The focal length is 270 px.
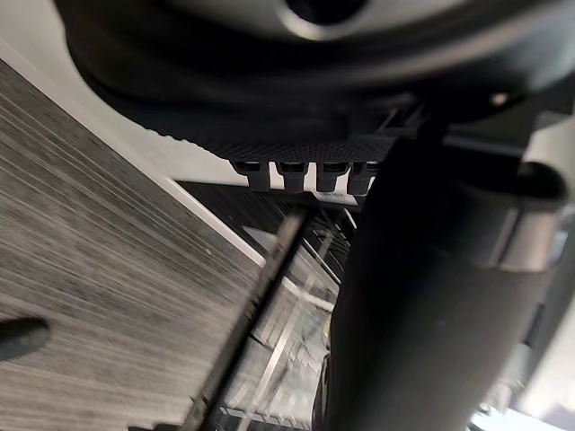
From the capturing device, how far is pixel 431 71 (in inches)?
1.76

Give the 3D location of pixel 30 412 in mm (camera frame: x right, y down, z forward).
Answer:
(-642, 436, 613)

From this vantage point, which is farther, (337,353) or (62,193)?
(62,193)

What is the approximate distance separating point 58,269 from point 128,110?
769mm

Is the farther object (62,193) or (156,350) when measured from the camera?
(156,350)

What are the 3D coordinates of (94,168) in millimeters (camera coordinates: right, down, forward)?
(-477, -141, 622)

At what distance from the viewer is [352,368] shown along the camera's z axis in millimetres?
63

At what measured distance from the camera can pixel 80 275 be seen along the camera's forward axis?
0.649m

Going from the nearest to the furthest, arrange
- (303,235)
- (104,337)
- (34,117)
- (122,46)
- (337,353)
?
(122,46)
(337,353)
(303,235)
(34,117)
(104,337)

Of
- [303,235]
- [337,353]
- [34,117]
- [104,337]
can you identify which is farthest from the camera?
[104,337]

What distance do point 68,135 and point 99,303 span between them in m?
0.415

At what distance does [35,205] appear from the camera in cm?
55.5

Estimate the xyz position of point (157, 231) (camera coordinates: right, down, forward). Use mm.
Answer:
(-410, 6, 772)

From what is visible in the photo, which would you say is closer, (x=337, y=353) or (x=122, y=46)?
(x=122, y=46)

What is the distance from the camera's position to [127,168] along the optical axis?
0.675m

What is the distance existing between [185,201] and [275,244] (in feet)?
1.754

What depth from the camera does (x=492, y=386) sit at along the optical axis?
0.057 meters

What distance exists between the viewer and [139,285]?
767 mm

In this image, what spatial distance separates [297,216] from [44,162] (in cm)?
56.7

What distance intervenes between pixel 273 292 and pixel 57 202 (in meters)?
0.570

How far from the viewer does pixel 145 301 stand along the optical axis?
788 mm

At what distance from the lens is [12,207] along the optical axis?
1.734 feet

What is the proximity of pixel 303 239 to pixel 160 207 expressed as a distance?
567mm
